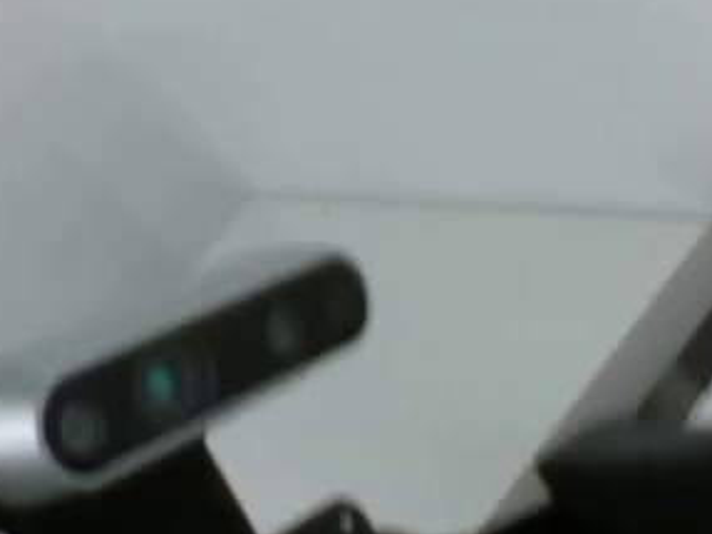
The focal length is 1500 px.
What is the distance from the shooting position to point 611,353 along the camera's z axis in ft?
2.594

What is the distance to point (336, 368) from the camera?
0.988 metres

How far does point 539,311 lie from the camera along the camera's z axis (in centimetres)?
86.5

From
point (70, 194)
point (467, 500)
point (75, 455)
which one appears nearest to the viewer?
point (75, 455)

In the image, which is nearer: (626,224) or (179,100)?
(626,224)

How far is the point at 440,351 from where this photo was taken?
2.986 ft

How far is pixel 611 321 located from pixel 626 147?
9.2 cm

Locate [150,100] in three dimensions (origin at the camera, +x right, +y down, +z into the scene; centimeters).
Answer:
(-16.5, -13.4, 120.5)

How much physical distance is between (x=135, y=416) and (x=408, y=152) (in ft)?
2.466

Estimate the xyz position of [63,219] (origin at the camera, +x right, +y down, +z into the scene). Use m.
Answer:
(-0.238, -0.039, 1.215)

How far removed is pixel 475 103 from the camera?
0.870 metres

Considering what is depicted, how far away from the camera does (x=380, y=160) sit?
1.035 m

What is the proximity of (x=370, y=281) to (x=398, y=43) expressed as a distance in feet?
0.734

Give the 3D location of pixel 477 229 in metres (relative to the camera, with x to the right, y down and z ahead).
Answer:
(0.078, -0.024, 0.983)

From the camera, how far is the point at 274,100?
3.494 ft

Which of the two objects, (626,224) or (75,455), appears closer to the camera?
(75,455)

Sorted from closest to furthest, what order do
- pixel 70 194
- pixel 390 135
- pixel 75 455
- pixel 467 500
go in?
1. pixel 75 455
2. pixel 467 500
3. pixel 390 135
4. pixel 70 194

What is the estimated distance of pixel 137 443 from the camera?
249mm

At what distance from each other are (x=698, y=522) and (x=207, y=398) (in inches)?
3.50

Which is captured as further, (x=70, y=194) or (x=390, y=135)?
(x=70, y=194)

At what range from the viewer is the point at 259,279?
0.269 metres

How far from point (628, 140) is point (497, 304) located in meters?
0.152

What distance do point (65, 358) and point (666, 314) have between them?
0.576 metres
